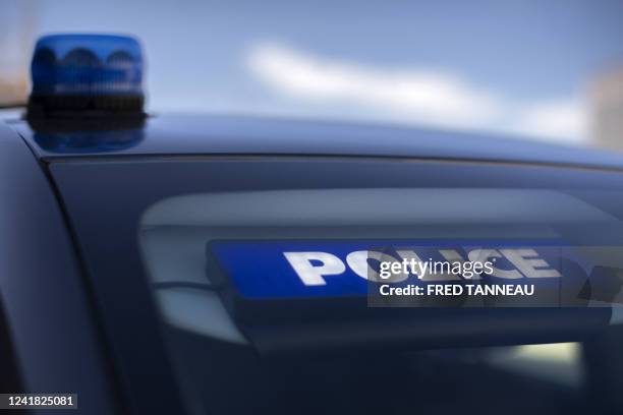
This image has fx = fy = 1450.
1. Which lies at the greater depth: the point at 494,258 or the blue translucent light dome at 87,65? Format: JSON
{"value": "blue translucent light dome at 87,65"}
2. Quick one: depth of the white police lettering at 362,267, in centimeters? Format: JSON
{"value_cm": 133.8}
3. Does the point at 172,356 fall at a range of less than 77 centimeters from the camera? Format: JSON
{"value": false}
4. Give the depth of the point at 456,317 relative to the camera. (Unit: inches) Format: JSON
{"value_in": 52.3}
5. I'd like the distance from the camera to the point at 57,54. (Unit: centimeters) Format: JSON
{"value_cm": 182.4}
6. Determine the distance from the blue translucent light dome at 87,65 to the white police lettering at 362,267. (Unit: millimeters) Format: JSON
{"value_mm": 654}
